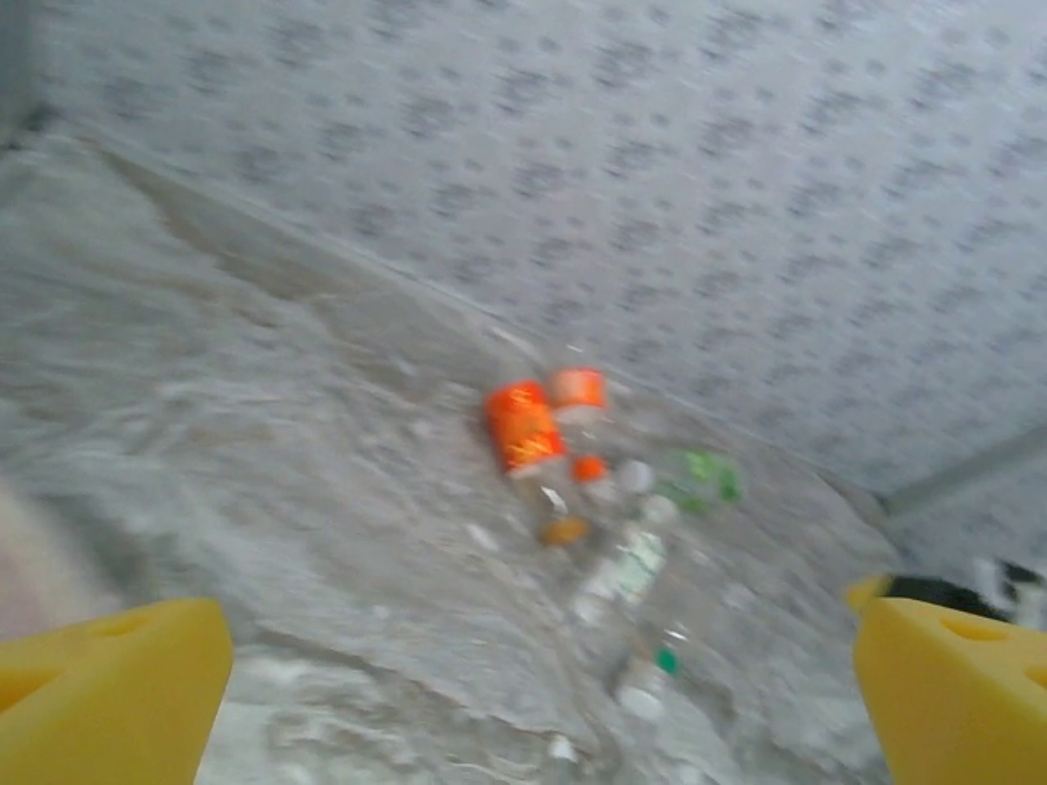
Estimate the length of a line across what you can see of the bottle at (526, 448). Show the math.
Real size ≈ 5.7 cm
Endpoints: (501, 458), (559, 436)
Size in pixels = √((559 − 501)² + (458 − 436)²) = 62 px
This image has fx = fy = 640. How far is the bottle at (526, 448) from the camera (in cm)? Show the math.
Depth = focal length × real size / size in pixels = 640 × 5.7 / 62 = 58.8 cm
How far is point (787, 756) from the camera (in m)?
0.616
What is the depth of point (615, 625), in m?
0.591
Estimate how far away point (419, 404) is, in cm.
60.4
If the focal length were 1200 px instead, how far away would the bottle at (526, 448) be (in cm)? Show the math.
Depth = focal length × real size / size in pixels = 1200 × 5.7 / 62 = 110.3 cm
